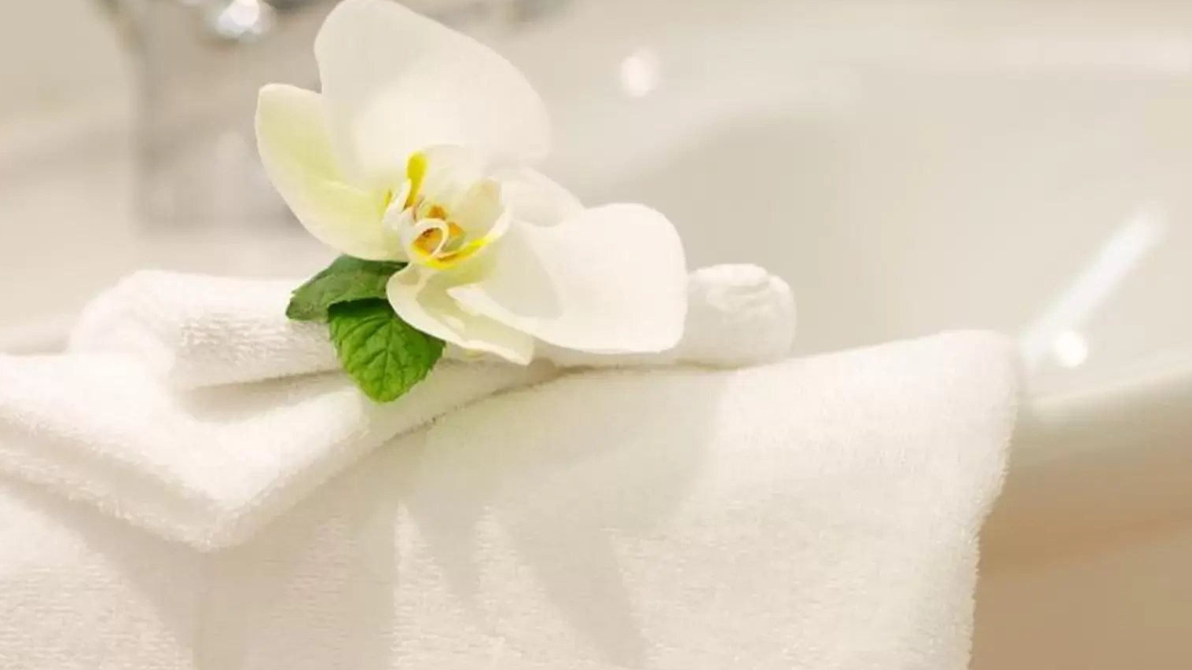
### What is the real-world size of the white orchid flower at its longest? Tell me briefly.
96 millimeters.

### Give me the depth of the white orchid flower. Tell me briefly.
Looks like 858 millimeters.

